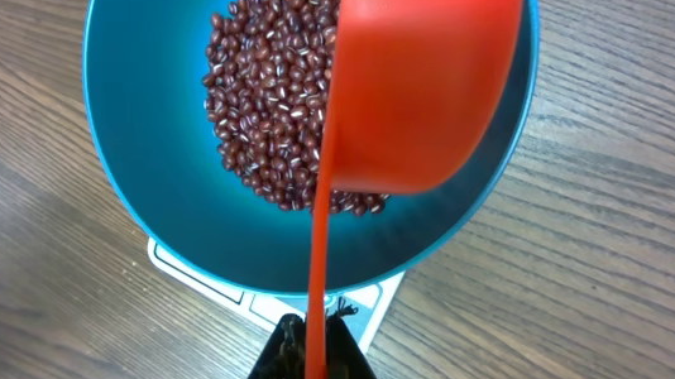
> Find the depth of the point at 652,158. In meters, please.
0.206 m
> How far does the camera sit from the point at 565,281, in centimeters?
22.1 cm
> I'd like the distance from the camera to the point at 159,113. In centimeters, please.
18.7 cm
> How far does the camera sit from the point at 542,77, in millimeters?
214 mm
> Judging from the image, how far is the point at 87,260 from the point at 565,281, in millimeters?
312 mm
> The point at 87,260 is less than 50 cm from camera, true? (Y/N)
Y
